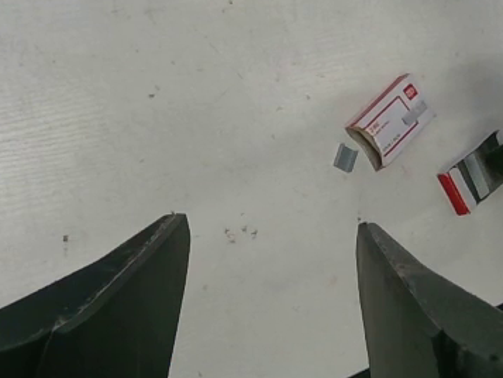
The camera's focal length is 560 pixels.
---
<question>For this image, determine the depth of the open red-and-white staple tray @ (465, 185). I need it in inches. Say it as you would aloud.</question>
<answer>Seventeen inches</answer>
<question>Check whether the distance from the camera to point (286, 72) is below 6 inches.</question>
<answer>No</answer>
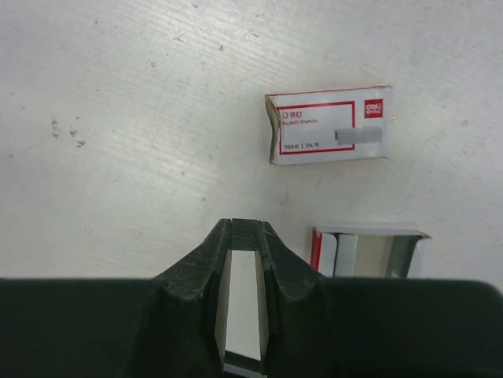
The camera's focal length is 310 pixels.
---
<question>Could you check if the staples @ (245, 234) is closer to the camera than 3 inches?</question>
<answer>No</answer>
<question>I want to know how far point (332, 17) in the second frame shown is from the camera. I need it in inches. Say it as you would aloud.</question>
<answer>Six inches</answer>
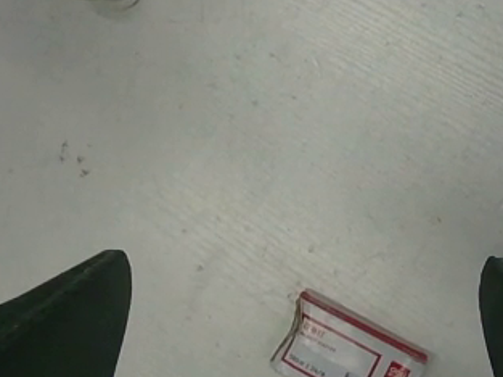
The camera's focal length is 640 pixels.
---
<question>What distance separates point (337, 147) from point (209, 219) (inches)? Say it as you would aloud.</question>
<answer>Three inches</answer>
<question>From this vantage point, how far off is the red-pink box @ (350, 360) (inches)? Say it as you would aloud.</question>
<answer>Twelve inches</answer>
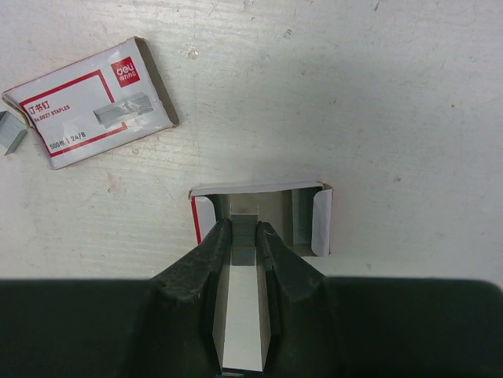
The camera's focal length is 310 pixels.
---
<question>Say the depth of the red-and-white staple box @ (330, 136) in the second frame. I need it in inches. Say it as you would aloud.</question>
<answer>Seven inches</answer>
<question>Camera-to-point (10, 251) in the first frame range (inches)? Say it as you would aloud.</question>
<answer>Twelve inches</answer>
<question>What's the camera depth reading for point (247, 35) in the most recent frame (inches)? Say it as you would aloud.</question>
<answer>Five inches</answer>
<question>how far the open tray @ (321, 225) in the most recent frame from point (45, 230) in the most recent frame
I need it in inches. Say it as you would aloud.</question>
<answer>Six inches</answer>
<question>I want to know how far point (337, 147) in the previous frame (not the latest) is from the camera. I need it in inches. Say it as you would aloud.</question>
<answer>Twelve inches</answer>
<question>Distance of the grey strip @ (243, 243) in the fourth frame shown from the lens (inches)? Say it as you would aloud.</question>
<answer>Six inches</answer>
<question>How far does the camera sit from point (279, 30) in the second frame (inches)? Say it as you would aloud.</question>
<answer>Seven inches</answer>
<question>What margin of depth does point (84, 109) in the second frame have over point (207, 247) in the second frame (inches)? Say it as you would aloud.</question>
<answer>Three inches</answer>
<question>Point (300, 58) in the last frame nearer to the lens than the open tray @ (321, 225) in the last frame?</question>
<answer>Yes</answer>
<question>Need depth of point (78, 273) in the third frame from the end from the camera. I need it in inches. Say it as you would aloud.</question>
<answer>Eight inches</answer>
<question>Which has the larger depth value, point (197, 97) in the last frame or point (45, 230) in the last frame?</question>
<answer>Point (45, 230) in the last frame</answer>
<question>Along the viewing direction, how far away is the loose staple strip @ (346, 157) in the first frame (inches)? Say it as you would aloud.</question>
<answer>Fifteen inches</answer>
